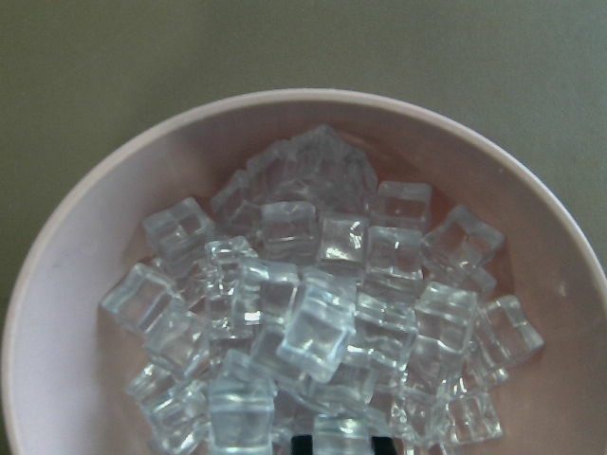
Depth estimate for pixel (505, 175), please. A rough figure will do. Answer: Roughly 5 inches.
dist pixel (339, 387) to pixel (461, 237)? A rough figure will do. Answer: Roughly 3 inches.
How far is pixel (520, 395) from where the picture was taken? A rough figure will do. Answer: Roughly 7 inches.
